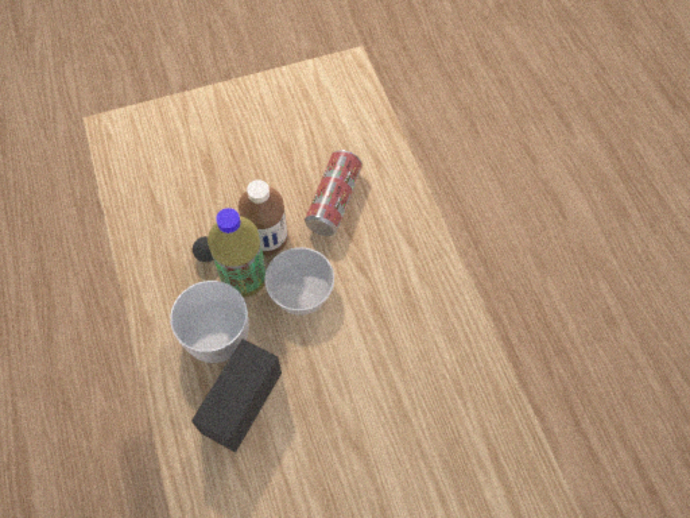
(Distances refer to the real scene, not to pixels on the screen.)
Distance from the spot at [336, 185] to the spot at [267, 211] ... 5.4 inches
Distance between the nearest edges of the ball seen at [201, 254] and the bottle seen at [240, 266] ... 0.5 inches
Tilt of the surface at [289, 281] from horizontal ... 0°
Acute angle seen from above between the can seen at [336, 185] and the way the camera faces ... 18°
